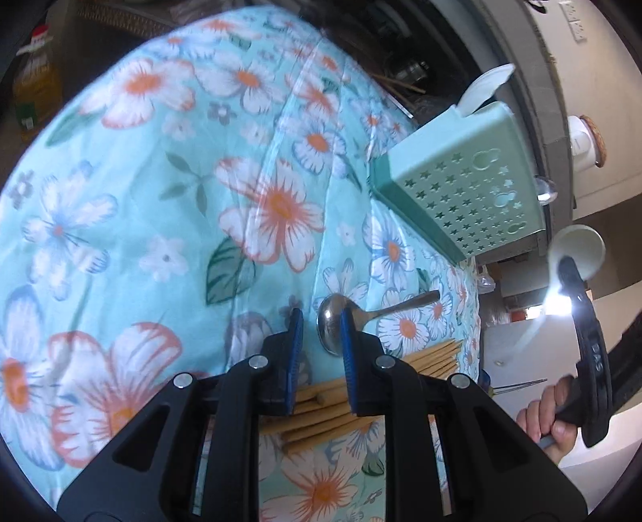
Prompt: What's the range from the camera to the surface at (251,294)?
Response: 101 mm from the camera.

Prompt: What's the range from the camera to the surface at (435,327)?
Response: 214 mm from the camera.

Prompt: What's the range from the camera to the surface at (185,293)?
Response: 80 mm from the camera.

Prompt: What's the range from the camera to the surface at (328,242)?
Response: 148 mm from the camera.

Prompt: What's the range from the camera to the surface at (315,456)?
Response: 93 mm from the camera.

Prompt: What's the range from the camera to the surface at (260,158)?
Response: 124 mm from the camera.

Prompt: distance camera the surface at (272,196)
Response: Roughly 124 mm.

